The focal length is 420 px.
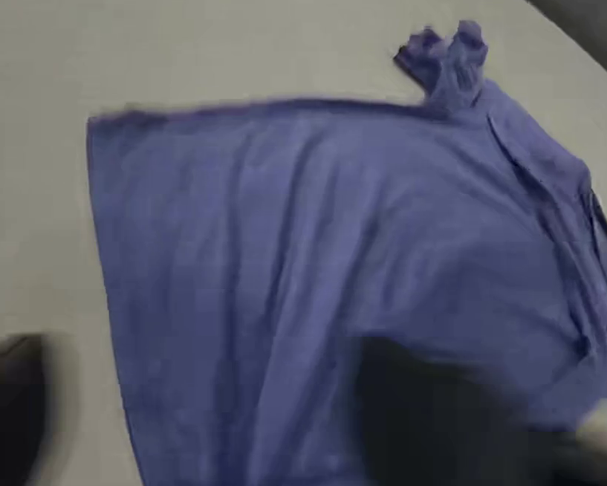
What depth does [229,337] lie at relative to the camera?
271mm

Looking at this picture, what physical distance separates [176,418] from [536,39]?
102.9cm

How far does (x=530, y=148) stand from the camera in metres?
0.49

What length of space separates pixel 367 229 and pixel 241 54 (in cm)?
26.7

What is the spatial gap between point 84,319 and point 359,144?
0.30m

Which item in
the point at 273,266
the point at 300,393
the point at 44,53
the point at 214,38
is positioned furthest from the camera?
the point at 214,38

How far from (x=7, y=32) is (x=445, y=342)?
1.868 ft

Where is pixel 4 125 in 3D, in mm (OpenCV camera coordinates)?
(-270, -99, 305)

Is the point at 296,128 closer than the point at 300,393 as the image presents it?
No

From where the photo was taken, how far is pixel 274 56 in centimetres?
48.0

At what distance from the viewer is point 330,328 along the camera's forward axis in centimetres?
29.5

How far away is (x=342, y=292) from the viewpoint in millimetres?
316

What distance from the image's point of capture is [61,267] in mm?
261

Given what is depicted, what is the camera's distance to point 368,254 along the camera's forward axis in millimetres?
345

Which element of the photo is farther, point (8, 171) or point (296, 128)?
point (296, 128)

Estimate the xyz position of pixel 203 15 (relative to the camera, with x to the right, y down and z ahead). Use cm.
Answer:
(-12.6, -30.4, 49.9)

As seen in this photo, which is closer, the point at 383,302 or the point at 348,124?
the point at 383,302

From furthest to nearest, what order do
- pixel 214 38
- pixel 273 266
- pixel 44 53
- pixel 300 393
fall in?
1. pixel 214 38
2. pixel 44 53
3. pixel 273 266
4. pixel 300 393

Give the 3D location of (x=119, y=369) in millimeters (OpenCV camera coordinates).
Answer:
(-107, 82, 239)

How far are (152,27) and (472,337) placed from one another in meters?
0.48

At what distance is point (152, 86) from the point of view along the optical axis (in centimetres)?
39.0

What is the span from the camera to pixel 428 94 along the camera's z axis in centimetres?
52.5

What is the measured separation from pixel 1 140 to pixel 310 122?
0.30 meters
